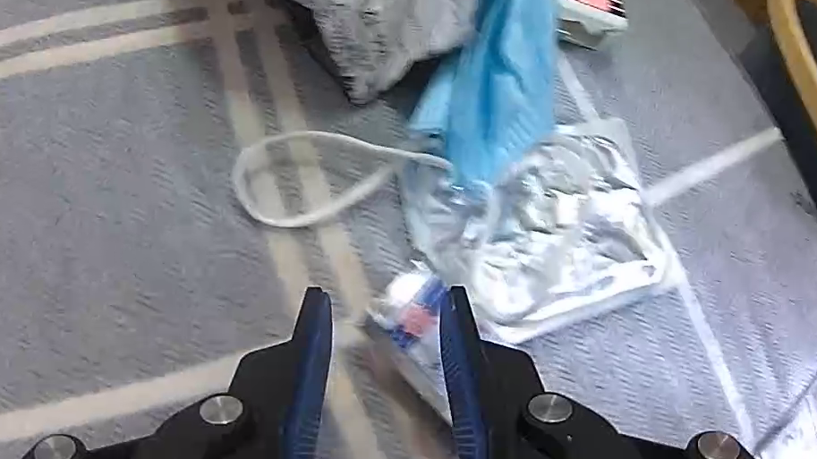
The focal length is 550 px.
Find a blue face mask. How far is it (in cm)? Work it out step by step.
Location: (497, 78)
Opposite edges: (463, 45), (554, 100)
Span in pixels = √((554 - 463)² + (100 - 45)²) = 106 px
Physical span ≈ 3.1 cm
Distance = focal length × physical span / span in pixels = 550 × 3.1 / 106 = 16.1 cm
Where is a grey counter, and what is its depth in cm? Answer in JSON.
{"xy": [37, 145], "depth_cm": 14.0}
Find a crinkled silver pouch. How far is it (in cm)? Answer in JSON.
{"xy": [560, 239], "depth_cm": 16.3}
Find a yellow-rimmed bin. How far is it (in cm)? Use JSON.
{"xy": [802, 91], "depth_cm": 24.0}
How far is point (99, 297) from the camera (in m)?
0.13
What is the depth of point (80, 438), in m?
0.11
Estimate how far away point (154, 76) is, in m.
0.16
